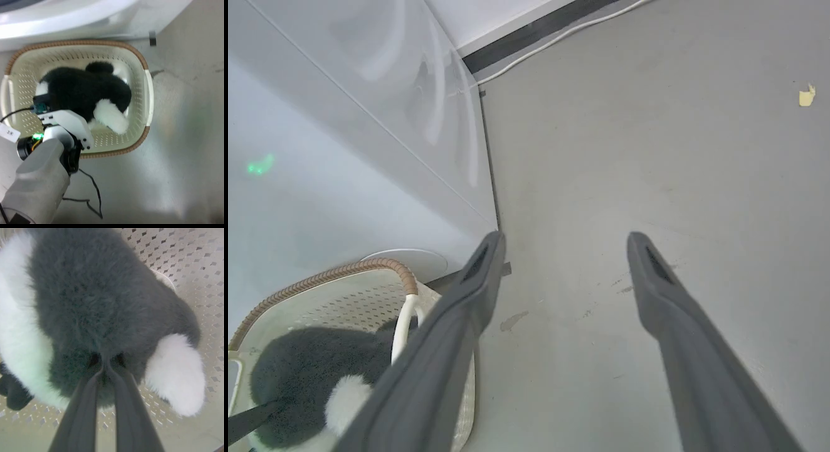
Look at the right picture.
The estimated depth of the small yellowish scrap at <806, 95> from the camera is 40 centimetres.
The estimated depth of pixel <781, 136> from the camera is 39 centimetres.
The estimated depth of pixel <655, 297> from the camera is 8 centimetres.
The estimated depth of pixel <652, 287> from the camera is 8 centimetres.
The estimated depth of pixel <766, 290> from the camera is 32 centimetres.
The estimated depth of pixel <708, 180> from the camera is 40 centimetres.
